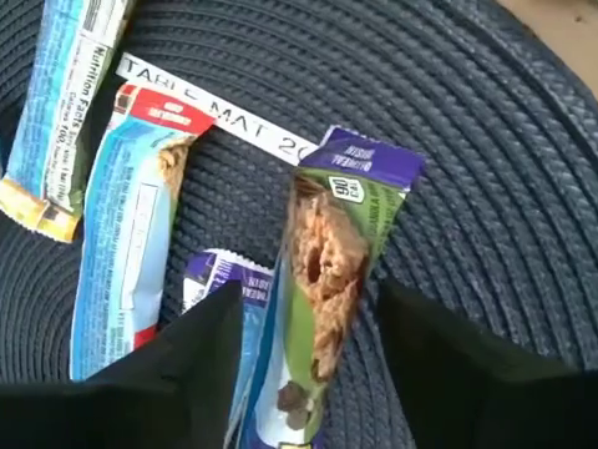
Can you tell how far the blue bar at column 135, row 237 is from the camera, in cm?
The camera is 13.8 cm from the blue bar at column 135, row 237.

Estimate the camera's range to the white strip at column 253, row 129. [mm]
The camera is 138 mm from the white strip at column 253, row 129.

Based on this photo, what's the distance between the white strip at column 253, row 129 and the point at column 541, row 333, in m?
Looks like 0.107 m.

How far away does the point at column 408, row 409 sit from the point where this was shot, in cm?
Looks like 8.8 cm.

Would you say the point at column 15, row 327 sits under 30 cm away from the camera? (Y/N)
Y

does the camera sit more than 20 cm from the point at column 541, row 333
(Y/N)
N

